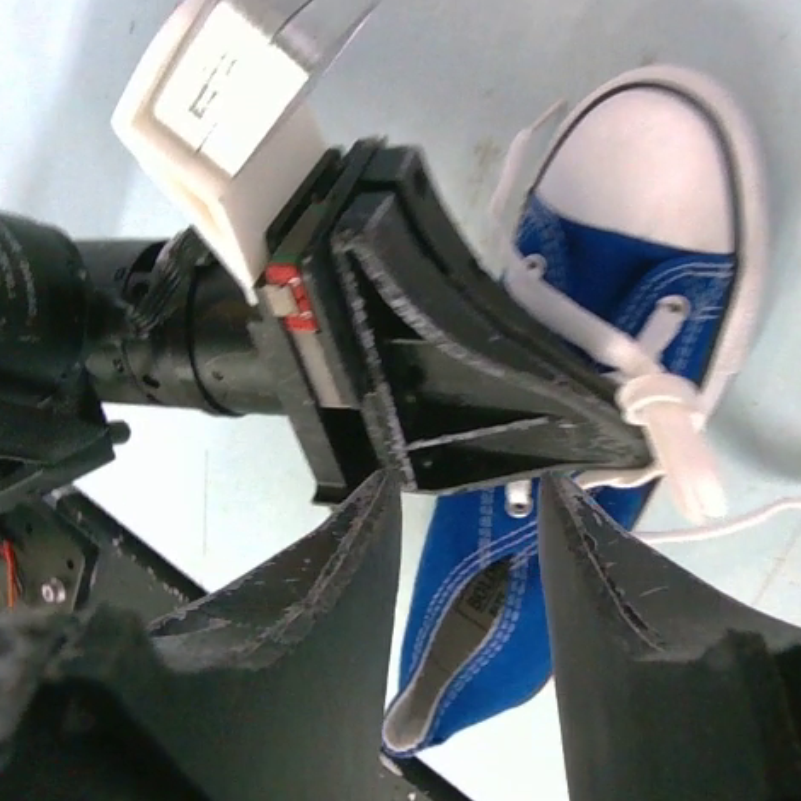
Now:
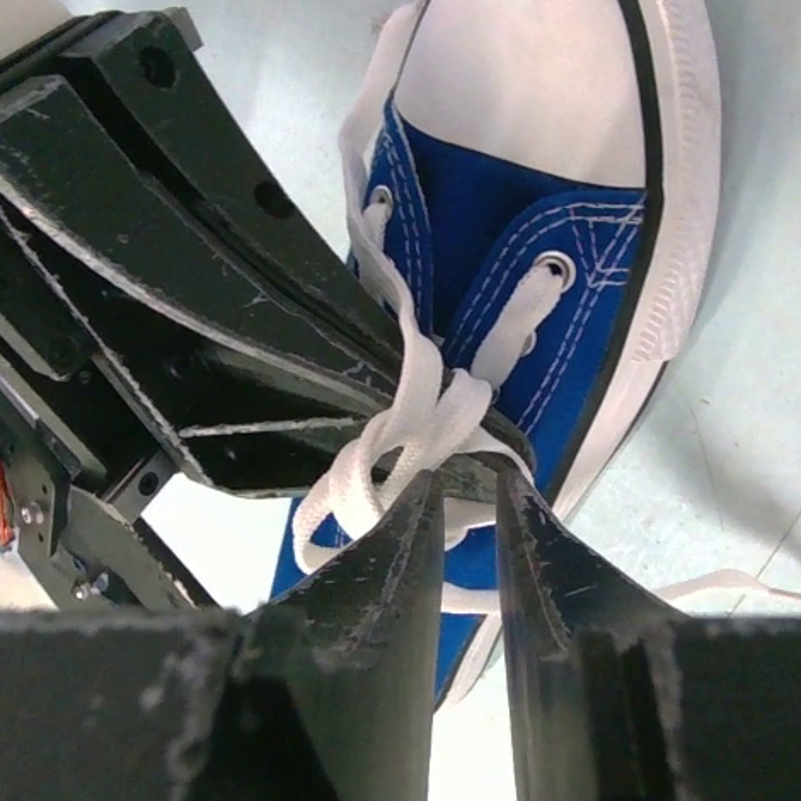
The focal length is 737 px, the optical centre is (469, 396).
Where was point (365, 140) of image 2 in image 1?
[512, 222]
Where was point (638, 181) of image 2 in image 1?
[729, 250]
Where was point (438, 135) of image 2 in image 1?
[584, 222]
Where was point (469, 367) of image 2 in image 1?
[618, 377]
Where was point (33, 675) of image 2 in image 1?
on the gripper
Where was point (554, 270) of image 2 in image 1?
[674, 308]
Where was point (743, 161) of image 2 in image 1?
[775, 238]
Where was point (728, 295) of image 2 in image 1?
[768, 327]
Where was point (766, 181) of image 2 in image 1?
[791, 251]
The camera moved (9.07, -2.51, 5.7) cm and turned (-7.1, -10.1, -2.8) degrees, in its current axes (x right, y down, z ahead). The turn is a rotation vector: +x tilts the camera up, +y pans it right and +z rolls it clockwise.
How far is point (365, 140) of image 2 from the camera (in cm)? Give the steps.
Same point in image 1: (512, 222)
Lens distortion: small
Without the rotation = (512, 222) rotated by (7.1, 10.1, 2.8) degrees = (661, 121)
Parallax in x = 661 − 365 = 296 px
Pixels from centre = 661 − 469 = 192 px
Depth = (focal length × move right − pixels from centre × move ahead) / parallax = (737 × 9.07 − 192 × 5.7) / 296 = (6684.59 − 1094.4) / 296 = 5590.19 / 296 = 18.9 cm
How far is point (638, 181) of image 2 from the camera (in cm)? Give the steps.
Same point in image 1: (729, 250)
Lens distortion: small
Without the rotation = (729, 250) rotated by (7.1, 10.1, 2.8) degrees = (909, 153)
Parallax in x = 909 − 638 = 271 px
Pixels from centre = 909 − 469 = 440 px
Depth = (focal length × move right − pixels from centre × move ahead) / parallax = (737 × 9.07 − 440 × 5.7) / 271 = (6684.59 − 2508) / 271 = 4176.59 / 271 = 15.4 cm
